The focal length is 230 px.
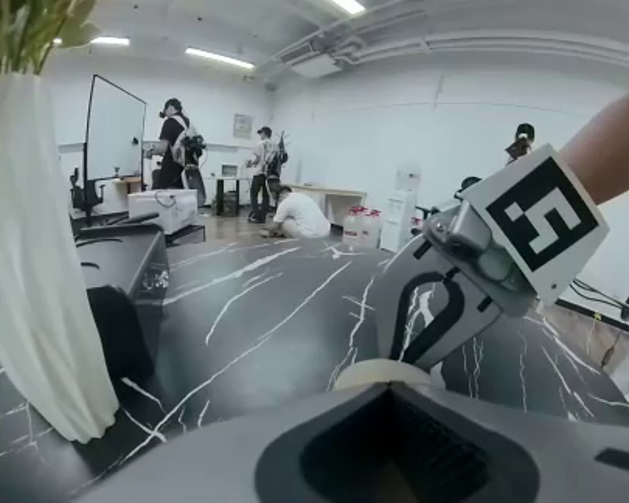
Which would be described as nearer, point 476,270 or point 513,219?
point 513,219

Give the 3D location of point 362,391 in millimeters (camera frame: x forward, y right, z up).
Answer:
(92, 19, -62)

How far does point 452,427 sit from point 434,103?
349.7 cm

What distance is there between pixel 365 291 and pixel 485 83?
3.242 m

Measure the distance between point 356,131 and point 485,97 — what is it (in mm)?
1981

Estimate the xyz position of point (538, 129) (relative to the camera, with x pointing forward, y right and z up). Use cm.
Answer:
(162.3, 226.1, 141.4)

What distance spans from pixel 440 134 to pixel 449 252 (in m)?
3.155

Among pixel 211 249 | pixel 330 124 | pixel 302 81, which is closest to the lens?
pixel 211 249

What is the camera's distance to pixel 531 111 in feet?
5.372

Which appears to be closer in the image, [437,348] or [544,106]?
[437,348]

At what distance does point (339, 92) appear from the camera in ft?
12.225

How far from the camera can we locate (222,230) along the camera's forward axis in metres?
3.620

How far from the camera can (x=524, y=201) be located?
0.099m

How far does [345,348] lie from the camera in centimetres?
22.9

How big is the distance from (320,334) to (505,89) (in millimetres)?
3285

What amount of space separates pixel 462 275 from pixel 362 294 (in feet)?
0.695

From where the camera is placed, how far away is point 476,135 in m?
2.180

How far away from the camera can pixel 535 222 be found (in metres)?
0.096

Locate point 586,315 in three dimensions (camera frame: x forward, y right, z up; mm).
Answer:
(1331, 2782, -652)

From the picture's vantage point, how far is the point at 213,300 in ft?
1.028

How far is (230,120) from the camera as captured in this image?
15.772ft

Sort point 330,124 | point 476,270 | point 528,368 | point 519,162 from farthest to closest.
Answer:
1. point 330,124
2. point 528,368
3. point 476,270
4. point 519,162

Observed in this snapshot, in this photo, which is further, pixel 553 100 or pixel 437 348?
pixel 553 100
